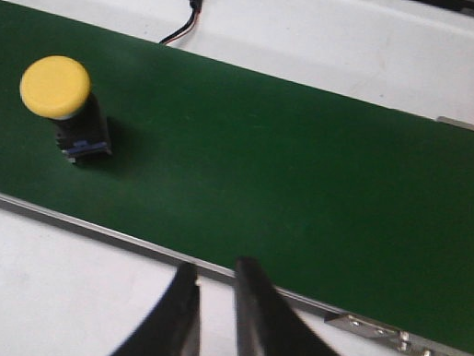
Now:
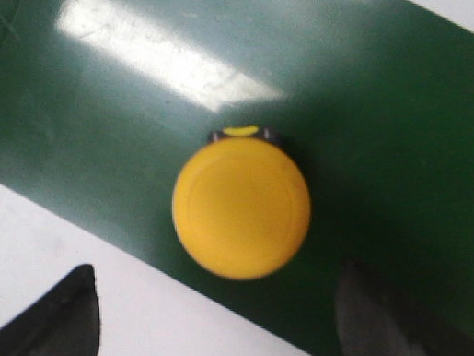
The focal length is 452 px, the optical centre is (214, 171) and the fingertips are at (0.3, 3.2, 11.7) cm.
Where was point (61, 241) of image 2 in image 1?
[26, 274]
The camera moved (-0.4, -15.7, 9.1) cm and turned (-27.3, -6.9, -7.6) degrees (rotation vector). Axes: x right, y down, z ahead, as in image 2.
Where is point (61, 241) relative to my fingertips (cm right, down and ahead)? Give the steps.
Same point in image 1: (26, 274)
Lens distortion: small
With the camera's turn undone = (26, 274) rotated by (27.3, 6.9, 7.6) degrees = (88, 33)
Disparity in y = 33 - 241 = -208 px
Pixels from centre = 33 - 171 = -138 px
Depth = (focal length * move down - pixels from centre * move ahead) / disparity = (452 * (-15.7) - (-138) * 9.1) / (-208) = (-7096.4 - (-1255.8)) / (-208) = -5840.6 / (-208) = 28.1 cm
Right of the camera = (x - centre x) * depth / focal length = (61 - 214) * 28.1 / 452 = -9.5 cm
Down from the camera = (y - centre y) * depth / focal length = (241 - 171) * 28.1 / 452 = 4.4 cm
From the fingertips = (right, down, depth) - fingertips = (-9.5, 4.4, 28.1) - (0.3, 3.2, 11.7) = (-9.8, 1.2, 16.4) cm
Between the fingers? no
